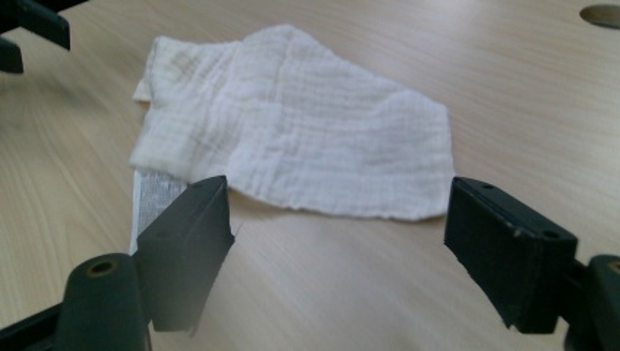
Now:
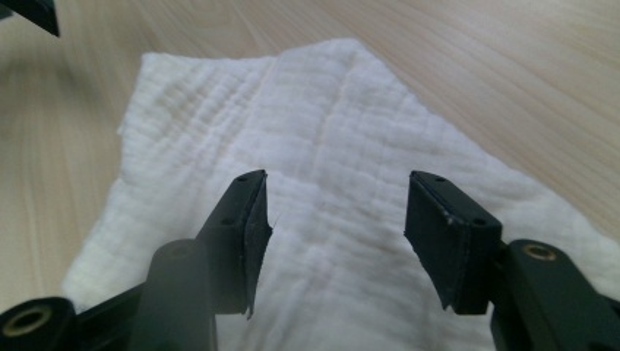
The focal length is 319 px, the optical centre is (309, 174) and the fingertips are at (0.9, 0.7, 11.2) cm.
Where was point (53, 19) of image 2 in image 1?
[67, 35]
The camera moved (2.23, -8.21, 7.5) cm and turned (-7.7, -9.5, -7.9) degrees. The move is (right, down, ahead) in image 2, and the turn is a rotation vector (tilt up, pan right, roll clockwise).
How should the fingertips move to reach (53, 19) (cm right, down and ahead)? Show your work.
Match in image 1: (67, 35)
Lens distortion: small
Without the rotation = (67, 35) rotated by (7.7, 9.5, 7.9) degrees = (150, -30)
Disparity in x = 150 - 53 = 97 px
Pixels from centre = 150 - 309 = -159 px
Depth = (focal length × move right - pixels from centre × move ahead) / disparity = (319 × 2.23 - (-159) × 7.5) / 97 = (711.37 - (-1192.5)) / 97 = 1903.87 / 97 = 19.6 cm
Right of the camera ≈ -15.9 cm
Down from the camera ≈ -9.6 cm
Offset = (right, down, depth) - fingertips = (-15.9, -9.6, 19.6) - (0.9, 0.7, 11.2) = (-16.8, -10.3, 8.4) cm
Is that point where the fingertips would close? no
